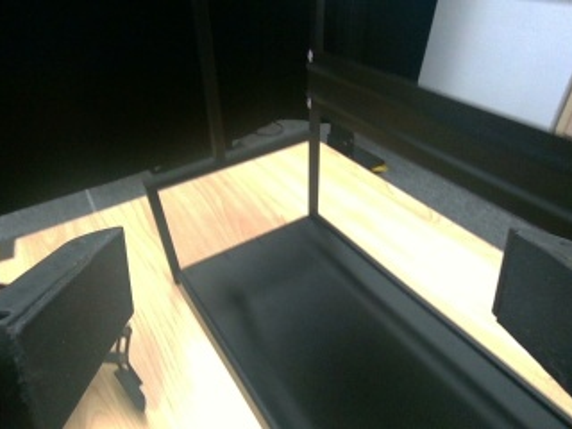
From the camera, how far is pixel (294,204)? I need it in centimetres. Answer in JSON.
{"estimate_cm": 50.2}

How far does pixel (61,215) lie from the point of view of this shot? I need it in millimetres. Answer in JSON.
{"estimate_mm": 1480}

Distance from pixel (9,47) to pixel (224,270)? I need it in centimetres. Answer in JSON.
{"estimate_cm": 97.9}

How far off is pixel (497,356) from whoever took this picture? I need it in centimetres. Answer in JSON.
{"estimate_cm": 30.8}

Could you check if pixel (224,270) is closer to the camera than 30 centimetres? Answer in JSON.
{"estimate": false}

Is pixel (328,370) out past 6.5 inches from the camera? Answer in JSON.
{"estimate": true}

